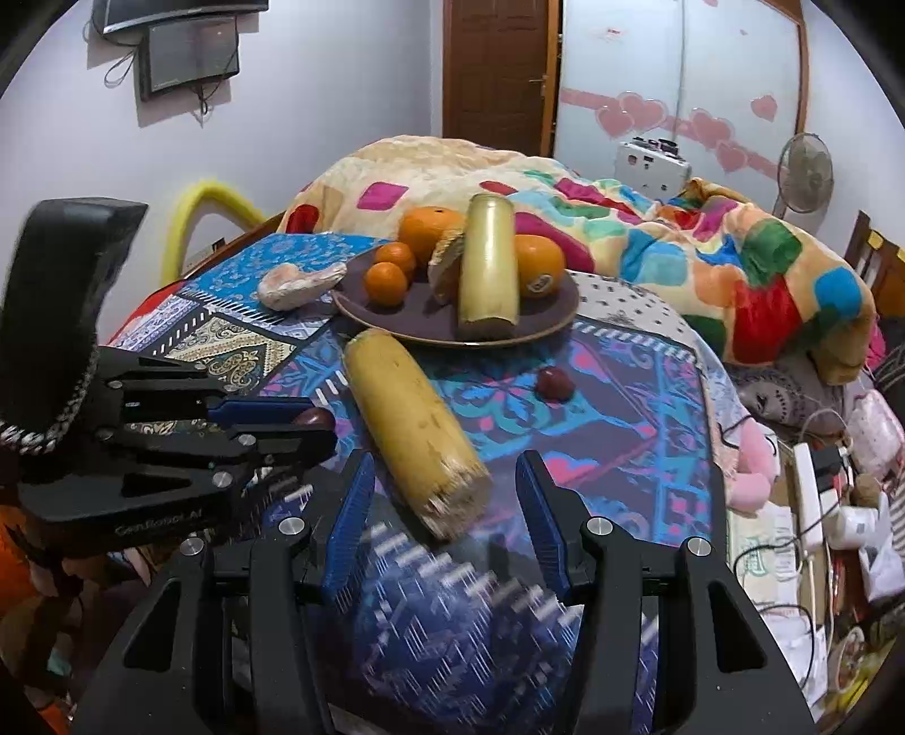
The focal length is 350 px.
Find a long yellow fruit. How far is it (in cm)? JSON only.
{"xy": [441, 478], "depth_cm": 12.5}
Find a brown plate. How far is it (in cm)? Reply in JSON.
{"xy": [419, 320], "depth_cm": 24.6}
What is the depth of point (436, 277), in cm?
24.1
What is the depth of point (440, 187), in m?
0.591
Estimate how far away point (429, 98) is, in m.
2.106
